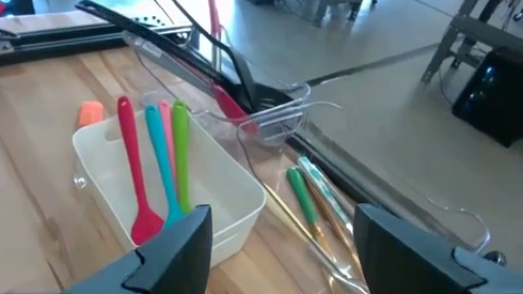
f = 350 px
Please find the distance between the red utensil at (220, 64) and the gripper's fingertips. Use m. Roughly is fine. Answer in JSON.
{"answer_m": 0.44}

